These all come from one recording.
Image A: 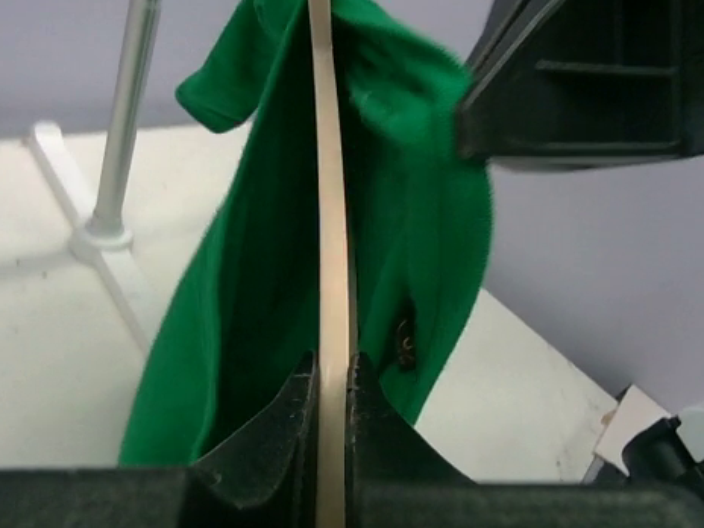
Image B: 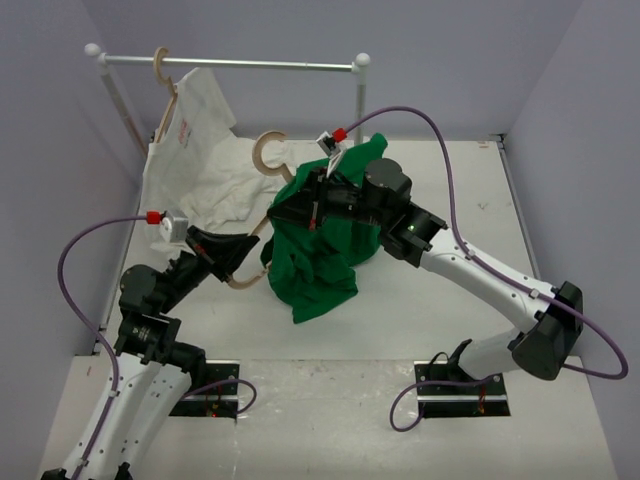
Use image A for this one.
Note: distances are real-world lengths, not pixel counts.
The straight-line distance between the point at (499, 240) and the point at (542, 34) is 758 mm.
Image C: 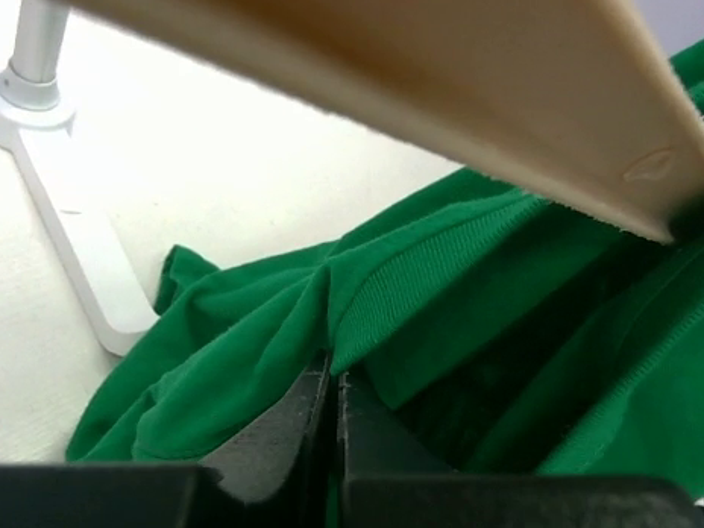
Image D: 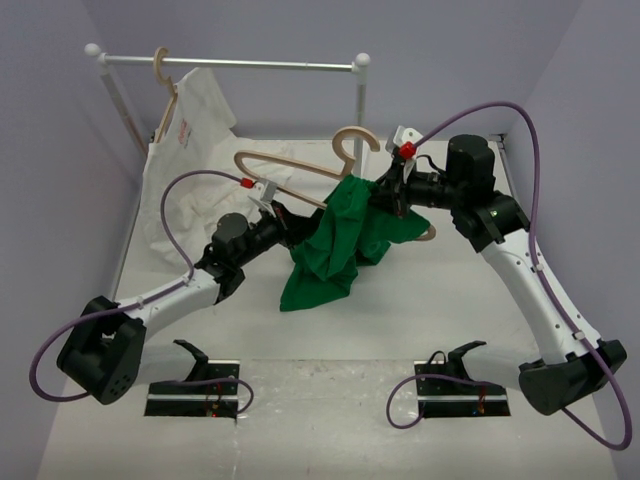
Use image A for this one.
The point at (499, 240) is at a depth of 895 mm.
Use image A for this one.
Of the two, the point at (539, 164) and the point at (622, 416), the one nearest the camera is the point at (539, 164).
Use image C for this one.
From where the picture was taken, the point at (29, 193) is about 367 mm away.
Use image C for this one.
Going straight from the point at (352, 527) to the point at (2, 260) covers 355 mm.
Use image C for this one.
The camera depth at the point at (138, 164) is 429 mm.
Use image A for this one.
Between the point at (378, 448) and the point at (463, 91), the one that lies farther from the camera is the point at (463, 91).
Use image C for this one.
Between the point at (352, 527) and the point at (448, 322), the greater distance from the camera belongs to the point at (448, 322).
